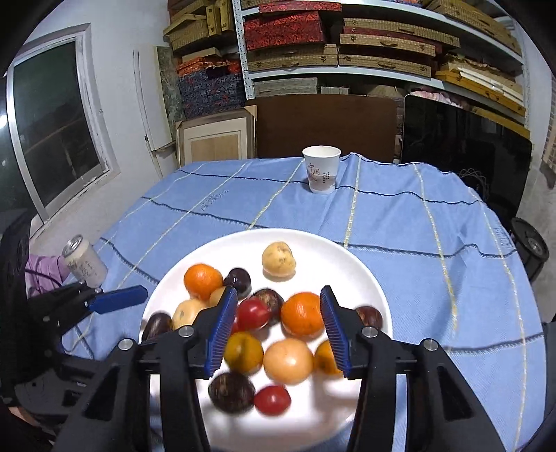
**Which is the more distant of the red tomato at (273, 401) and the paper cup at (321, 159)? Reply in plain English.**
The more distant is the paper cup.

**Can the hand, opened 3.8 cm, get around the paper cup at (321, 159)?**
no

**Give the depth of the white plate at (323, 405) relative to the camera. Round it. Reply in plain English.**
Maybe 14 cm.

